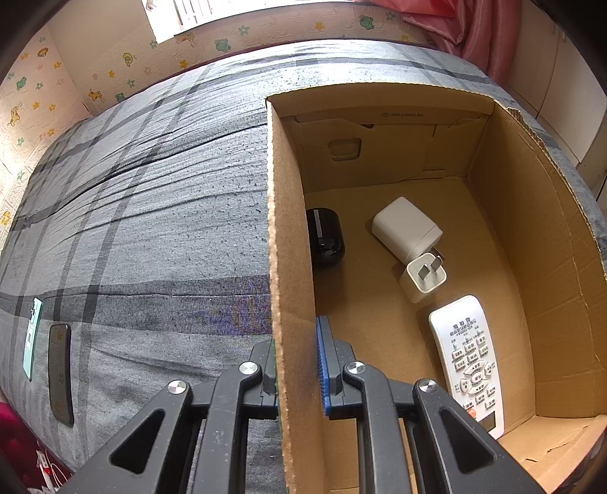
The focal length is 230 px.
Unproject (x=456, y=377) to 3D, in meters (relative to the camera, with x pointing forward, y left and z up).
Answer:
(0.123, -0.111, -0.081)

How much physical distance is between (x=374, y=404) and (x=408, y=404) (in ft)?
0.047

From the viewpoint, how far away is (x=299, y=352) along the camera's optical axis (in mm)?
84

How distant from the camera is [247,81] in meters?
0.417

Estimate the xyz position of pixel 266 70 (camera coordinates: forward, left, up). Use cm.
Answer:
(43.7, 8.4, 48.2)

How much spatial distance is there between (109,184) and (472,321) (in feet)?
1.885

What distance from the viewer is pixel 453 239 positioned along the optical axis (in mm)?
189

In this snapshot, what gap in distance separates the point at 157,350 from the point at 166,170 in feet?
0.891

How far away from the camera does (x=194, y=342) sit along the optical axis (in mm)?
180

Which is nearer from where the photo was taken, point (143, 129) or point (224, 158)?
point (224, 158)

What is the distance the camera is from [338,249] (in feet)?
0.585

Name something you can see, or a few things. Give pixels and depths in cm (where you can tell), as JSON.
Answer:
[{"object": "cardboard box", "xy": [288, 235], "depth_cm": 10.3}, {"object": "smaller white plug adapter", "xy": [423, 279], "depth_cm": 15.1}, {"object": "white remote", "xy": [468, 353], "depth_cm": 12.7}, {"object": "dark phone", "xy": [60, 374]}, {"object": "mint-green card", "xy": [33, 337]}, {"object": "white charger block", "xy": [405, 227], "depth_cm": 17.3}]

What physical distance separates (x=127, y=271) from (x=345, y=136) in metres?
0.279

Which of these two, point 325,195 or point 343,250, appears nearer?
point 343,250

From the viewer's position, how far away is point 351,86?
5.31 inches

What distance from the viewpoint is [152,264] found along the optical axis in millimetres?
225

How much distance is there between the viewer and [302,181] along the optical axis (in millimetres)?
218

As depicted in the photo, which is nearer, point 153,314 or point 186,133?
point 153,314
